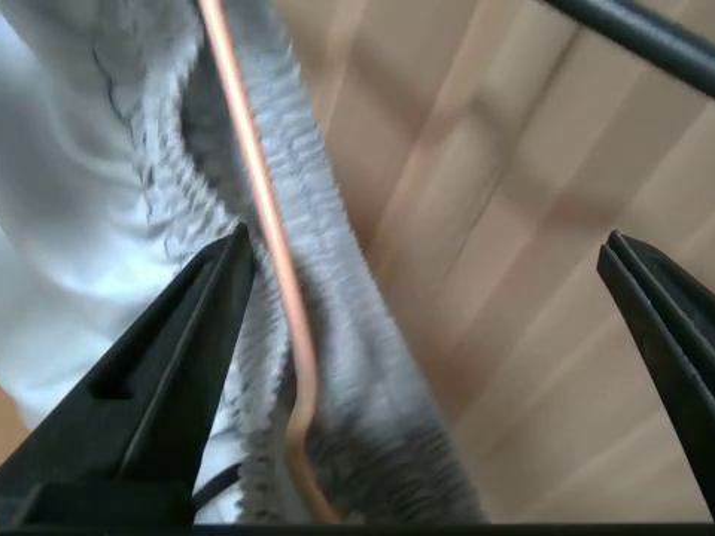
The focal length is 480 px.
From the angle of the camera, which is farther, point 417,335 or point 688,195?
point 417,335

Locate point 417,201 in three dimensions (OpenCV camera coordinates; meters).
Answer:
(0.072, -0.078, 0.565)

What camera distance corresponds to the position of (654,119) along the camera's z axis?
40.1 cm

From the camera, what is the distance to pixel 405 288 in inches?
25.68

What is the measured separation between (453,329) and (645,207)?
300 millimetres

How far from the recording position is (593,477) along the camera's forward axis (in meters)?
0.735

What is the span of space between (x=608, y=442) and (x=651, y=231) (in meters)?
0.367

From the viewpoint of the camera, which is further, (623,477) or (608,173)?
(623,477)

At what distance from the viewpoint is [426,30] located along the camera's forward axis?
450 mm

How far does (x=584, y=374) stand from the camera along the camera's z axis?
612mm

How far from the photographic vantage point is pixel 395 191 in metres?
0.572

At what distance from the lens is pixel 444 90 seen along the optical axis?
475mm

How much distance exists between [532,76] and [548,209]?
0.457 ft

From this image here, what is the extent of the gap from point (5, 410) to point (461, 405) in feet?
3.040

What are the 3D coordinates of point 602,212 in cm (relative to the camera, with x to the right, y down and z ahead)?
(24.9, -5.7, 47.1)

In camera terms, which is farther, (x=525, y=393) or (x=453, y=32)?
(x=525, y=393)

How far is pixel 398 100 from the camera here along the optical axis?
50.4 centimetres

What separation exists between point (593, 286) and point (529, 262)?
7.6cm

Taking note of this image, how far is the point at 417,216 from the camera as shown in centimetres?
57.6

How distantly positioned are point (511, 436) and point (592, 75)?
56.8cm

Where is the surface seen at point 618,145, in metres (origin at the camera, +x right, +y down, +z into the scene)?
(0.242, -0.114, 0.427)
